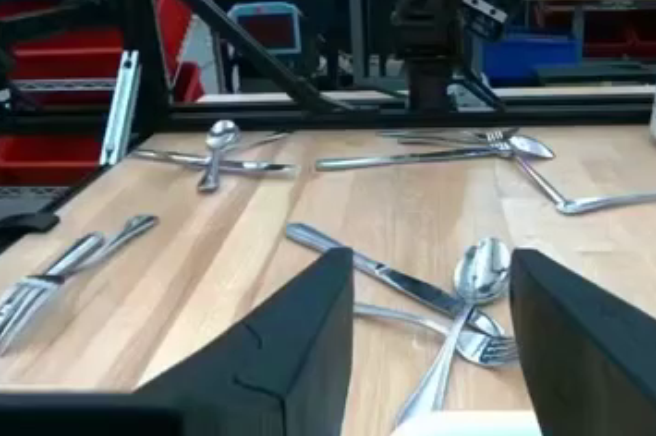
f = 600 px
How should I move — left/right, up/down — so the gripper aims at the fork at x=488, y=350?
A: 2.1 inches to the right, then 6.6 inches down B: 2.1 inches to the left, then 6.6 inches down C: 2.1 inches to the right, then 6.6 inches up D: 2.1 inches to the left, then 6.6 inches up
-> A
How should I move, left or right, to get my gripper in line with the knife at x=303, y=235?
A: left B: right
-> A
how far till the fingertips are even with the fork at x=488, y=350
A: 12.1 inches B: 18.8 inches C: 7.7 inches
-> C
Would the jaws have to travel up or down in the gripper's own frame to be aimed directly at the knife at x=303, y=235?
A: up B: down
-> B
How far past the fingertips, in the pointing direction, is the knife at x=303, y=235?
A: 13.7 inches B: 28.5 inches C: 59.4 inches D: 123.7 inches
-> A
